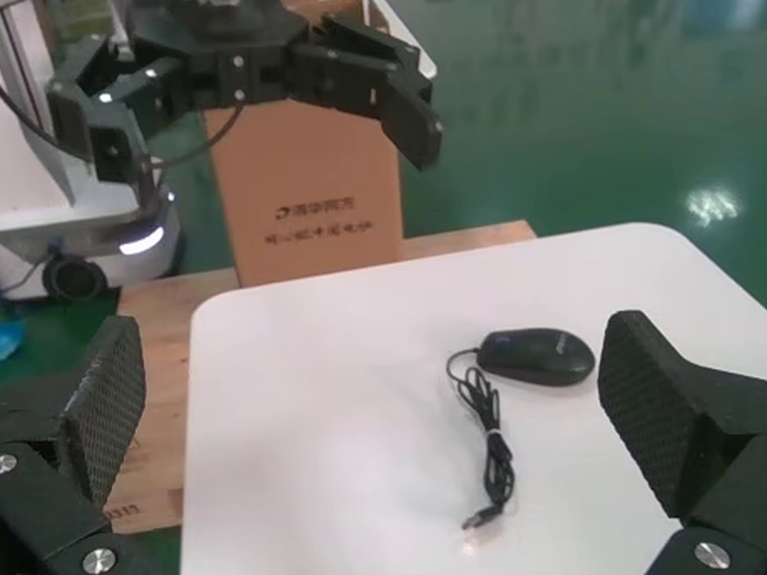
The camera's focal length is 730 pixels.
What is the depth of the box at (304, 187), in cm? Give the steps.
Physical span ≈ 39.6 cm
Opposite edges: (223, 201), (398, 171)
Apparent span = √((398 − 223)² + (201 − 171)²) = 178 px
Depth = focal length × physical span ÷ apparent span = 730 × 39.6 ÷ 178 = 162.4 cm
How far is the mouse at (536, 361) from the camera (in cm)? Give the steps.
Physical span ≈ 5.2 cm
Opposite edges: (536, 330), (536, 383)
Apparent span = 383 − 330 = 53 px
Depth = focal length × physical span ÷ apparent span = 730 × 5.2 ÷ 53 = 71.6 cm
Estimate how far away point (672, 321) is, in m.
0.742
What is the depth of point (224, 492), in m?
0.601
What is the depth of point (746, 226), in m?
2.229
